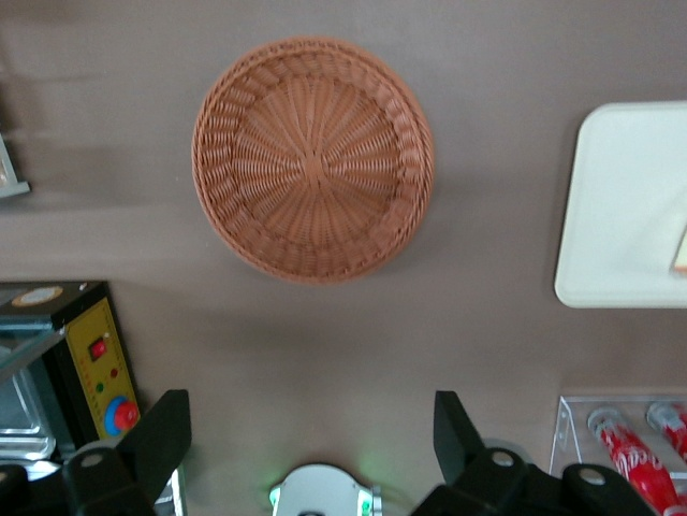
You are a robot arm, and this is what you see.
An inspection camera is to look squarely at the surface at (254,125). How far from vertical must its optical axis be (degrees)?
1 degree
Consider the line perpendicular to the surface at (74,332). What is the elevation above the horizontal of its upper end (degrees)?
2 degrees
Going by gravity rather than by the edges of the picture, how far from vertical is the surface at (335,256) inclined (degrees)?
37 degrees
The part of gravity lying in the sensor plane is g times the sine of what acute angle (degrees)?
21 degrees
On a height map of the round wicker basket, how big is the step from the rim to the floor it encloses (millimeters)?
45 millimetres
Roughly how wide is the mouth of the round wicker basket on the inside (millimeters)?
274 millimetres
